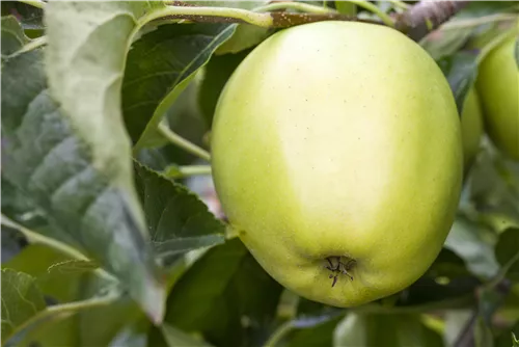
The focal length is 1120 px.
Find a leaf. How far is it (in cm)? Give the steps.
Position in the image: (164, 72)
Edge pixels: (126, 124), (200, 24)
Apparent size = √((200 - 126)² + (124 - 24)²) = 124 px
Actual size ≈ 4.0 cm
Depth = focal length × actual size / apparent size = 1120 × 4.0 / 124 = 36.1 cm
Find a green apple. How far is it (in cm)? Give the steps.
Position in the image: (338, 160)
Edge pixels: (320, 23), (359, 303)
Apparent size = √((359 - 320)² + (303 - 23)²) = 283 px
Actual size ≈ 8.0 cm
Depth = focal length × actual size / apparent size = 1120 × 8.0 / 283 = 31.7 cm
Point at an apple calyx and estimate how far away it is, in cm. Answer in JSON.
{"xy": [339, 267], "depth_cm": 32.4}
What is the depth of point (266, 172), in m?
0.314
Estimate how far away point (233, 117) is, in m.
0.328
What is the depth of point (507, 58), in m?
0.407
